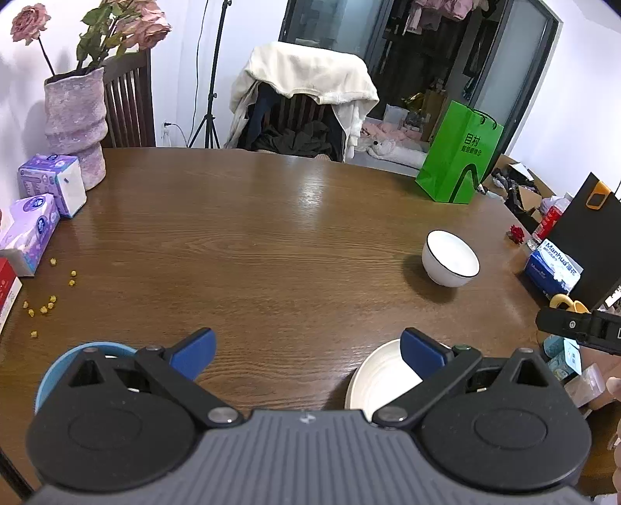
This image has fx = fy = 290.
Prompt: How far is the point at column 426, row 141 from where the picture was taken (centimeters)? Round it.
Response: around 364 cm

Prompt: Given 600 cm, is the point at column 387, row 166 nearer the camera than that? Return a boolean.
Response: true

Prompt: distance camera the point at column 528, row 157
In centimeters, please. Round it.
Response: around 226 cm

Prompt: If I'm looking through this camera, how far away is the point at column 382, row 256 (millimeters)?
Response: around 513 mm

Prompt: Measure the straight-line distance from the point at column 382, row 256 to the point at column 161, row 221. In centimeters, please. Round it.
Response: around 39 cm

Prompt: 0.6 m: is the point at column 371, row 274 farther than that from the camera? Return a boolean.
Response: false

